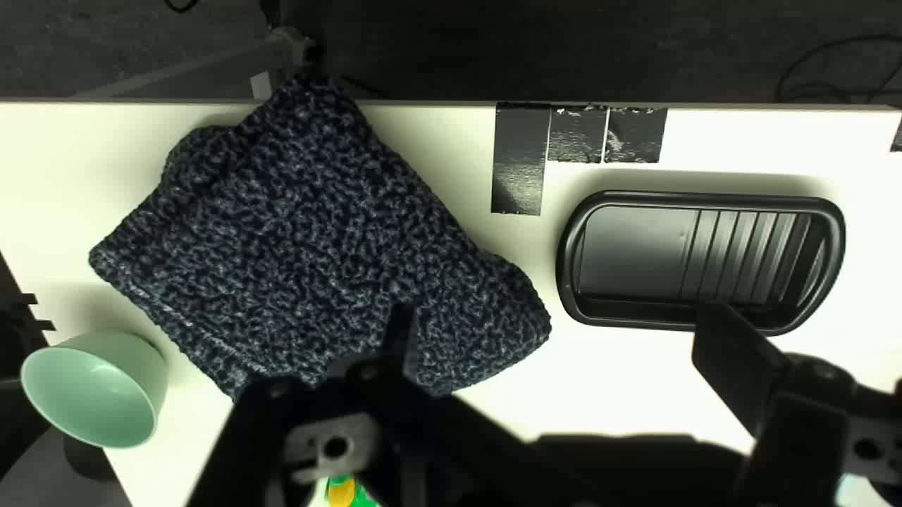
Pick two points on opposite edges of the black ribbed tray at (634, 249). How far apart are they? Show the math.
Physical span: about 26.0 cm
Edges: (557, 256), (840, 268)
Span in pixels = sqrt((840 - 557)^2 + (268 - 256)^2) = 283 px
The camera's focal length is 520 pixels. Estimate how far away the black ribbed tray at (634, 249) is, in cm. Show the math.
Distance from the camera = focal length * physical span / span in pixels = 520 * 26.0 / 283 = 47.8 cm
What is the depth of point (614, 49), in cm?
119.1
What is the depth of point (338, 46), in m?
1.273
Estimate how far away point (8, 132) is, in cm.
55.4
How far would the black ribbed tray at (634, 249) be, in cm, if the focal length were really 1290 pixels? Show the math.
Distance from the camera = focal length * physical span / span in pixels = 1290 * 26.0 / 283 = 118.5 cm
